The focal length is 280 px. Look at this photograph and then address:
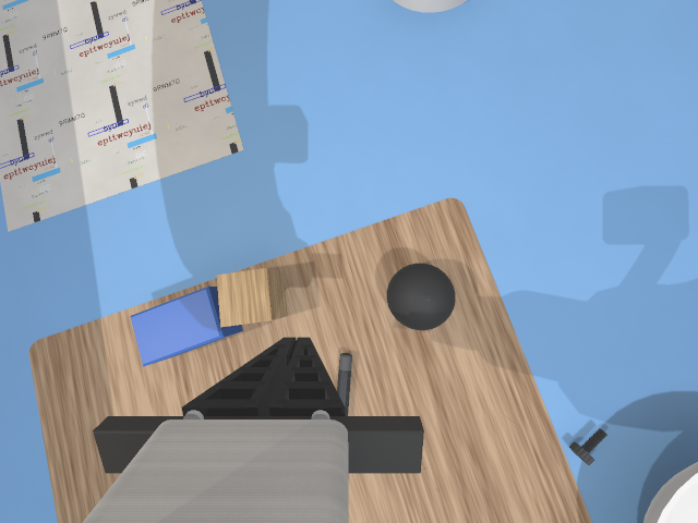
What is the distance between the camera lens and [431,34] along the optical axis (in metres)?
0.224

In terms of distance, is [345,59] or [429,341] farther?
[345,59]

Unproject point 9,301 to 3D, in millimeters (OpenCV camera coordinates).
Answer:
(-275, 32, 227)

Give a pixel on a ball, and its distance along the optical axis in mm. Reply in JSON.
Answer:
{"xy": [421, 296], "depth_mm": 160}

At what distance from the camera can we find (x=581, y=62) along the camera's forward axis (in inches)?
8.35

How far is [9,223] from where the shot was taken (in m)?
0.235

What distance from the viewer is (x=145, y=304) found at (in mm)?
217

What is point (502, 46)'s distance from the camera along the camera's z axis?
0.218 m

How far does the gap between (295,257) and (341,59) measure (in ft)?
0.544

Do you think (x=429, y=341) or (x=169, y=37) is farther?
(x=169, y=37)

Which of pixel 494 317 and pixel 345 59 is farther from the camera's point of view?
pixel 345 59

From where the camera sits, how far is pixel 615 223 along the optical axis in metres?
0.197

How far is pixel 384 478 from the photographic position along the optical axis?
7.49 inches

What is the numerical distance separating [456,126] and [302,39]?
0.146 metres

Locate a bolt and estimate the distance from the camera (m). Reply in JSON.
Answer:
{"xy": [588, 446], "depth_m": 0.177}

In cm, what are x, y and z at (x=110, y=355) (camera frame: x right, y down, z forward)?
(-18.2, 7.2, 21.5)

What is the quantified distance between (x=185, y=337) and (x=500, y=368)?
0.210m

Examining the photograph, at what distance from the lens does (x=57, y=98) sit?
0.803 feet

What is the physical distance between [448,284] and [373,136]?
129 millimetres

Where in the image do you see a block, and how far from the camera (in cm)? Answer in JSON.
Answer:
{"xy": [251, 296], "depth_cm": 17.7}
